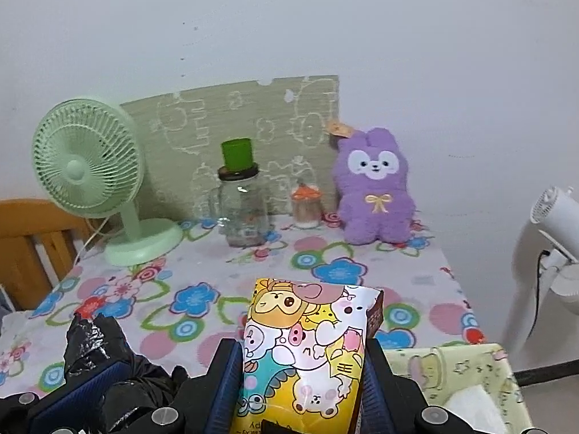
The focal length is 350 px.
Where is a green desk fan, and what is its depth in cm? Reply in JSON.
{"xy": [87, 159], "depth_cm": 45.7}
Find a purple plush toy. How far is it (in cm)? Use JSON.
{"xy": [370, 169], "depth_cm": 58.5}
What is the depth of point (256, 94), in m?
0.619
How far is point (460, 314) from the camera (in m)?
0.429
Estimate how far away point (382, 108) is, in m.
0.620
